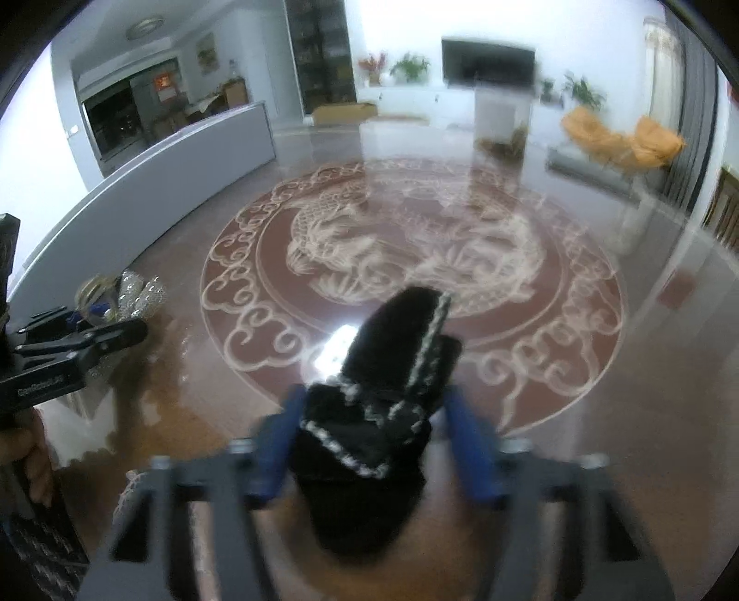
From this vantage point, how far off is pixel (299, 410), in centimetres?
=> 9.8cm, roughly.
Is pixel (390, 214) set back farther from the camera than pixel (334, 465)?
=> yes
which is nearer, pixel (477, 166) or pixel (346, 500)
=> pixel (346, 500)
Can you measure pixel (390, 214) to pixel (477, 166), in centimetres?
=> 17.3cm or so.
what is distance of pixel (387, 99) to the camera
(in centimetres)
=> Maybe 231.1cm.
Camera distance of pixel (384, 114), in centimetres?
=> Approximately 245.2cm.
What's the length of the vector from pixel (346, 500) to pixel (387, 99), in centimetres?
=> Roughly 320.8cm in a straight line.
